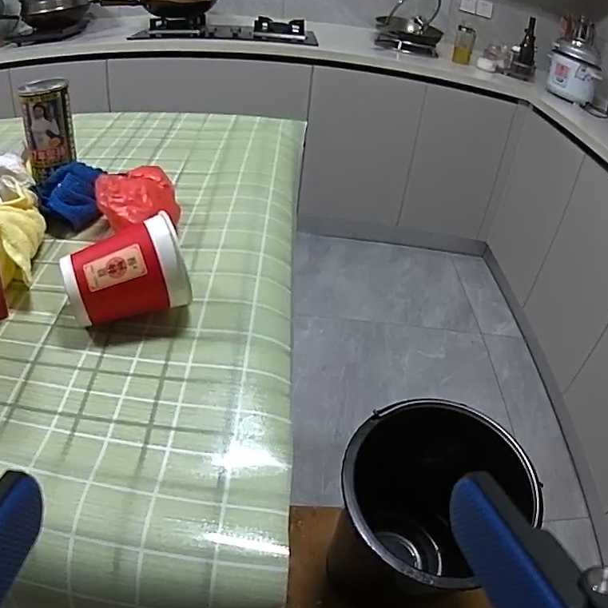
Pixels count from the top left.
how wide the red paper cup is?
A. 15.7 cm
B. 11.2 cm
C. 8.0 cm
C
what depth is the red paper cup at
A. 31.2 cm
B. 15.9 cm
A
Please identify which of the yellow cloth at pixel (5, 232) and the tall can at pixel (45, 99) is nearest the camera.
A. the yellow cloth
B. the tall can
A
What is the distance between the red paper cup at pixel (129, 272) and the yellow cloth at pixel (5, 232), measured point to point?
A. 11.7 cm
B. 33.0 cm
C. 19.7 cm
A
